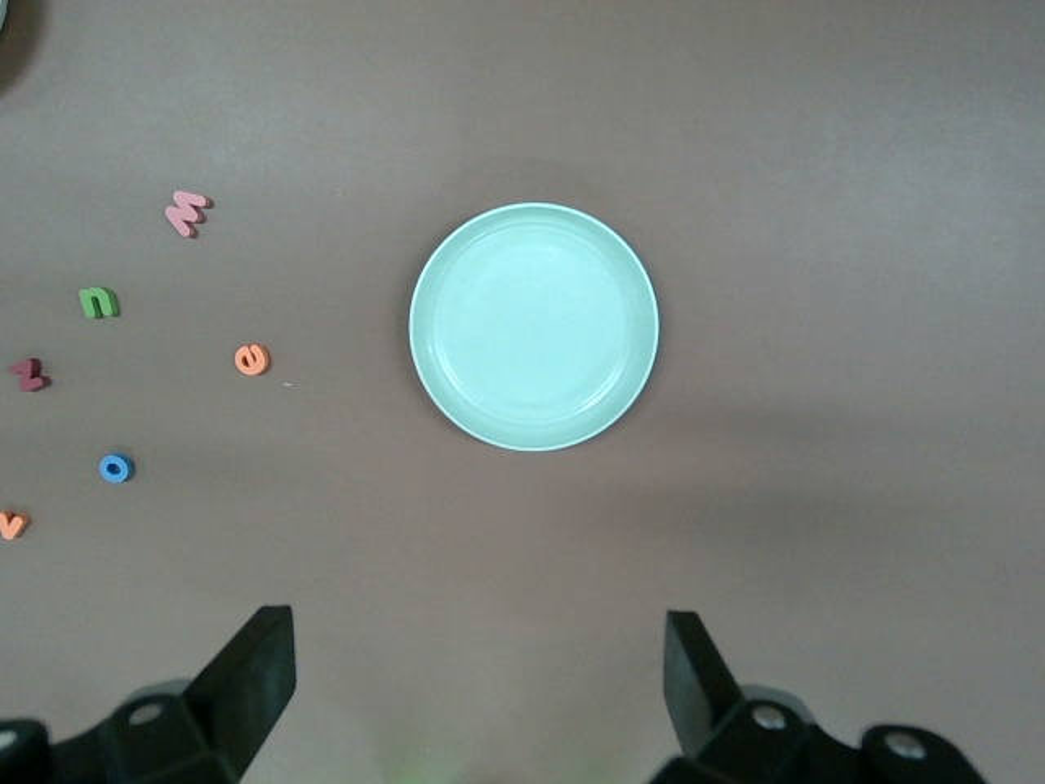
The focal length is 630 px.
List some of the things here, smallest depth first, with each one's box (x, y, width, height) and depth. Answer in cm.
1. green letter: [80, 287, 39, 31]; 51.9 cm
2. turquoise plate: [410, 203, 248, 248]; 52.2 cm
3. orange letter: [235, 343, 36, 33]; 52.9 cm

